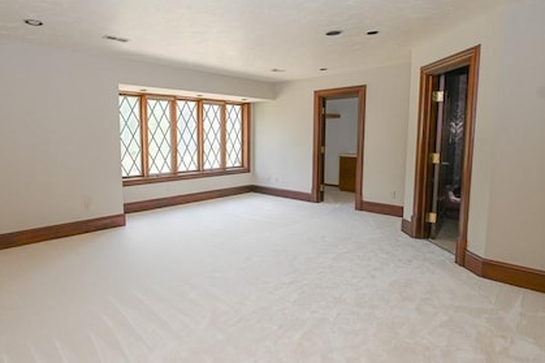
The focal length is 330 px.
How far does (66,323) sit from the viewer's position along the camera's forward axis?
1949 mm

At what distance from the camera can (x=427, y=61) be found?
148 inches

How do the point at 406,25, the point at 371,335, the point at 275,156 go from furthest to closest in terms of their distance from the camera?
the point at 275,156 → the point at 406,25 → the point at 371,335

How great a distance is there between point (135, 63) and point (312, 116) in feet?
9.82

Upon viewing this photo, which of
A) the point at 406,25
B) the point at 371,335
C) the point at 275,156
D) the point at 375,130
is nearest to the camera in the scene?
the point at 371,335

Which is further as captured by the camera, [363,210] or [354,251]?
[363,210]

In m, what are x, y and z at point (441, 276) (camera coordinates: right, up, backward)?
(1.34, -0.76, -3.02)

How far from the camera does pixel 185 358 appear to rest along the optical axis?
1.75m

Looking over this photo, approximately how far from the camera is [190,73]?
4.68 metres

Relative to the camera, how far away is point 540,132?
2.71m

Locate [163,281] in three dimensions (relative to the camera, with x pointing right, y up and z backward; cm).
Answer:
(-89, -80, -261)

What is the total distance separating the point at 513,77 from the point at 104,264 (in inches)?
143

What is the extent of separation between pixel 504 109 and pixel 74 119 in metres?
4.08

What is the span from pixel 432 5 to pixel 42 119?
378 centimetres

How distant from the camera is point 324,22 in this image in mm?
2847

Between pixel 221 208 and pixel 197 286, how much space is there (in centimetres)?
269

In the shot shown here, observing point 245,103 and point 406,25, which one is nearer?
point 406,25

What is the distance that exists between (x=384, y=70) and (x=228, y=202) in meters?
3.12

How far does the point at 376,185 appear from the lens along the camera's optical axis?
522cm

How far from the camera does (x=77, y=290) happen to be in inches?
93.0

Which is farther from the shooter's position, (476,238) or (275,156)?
(275,156)

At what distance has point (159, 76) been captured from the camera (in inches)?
168

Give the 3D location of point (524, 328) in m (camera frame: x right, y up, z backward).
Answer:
(1.48, -0.87, -2.31)
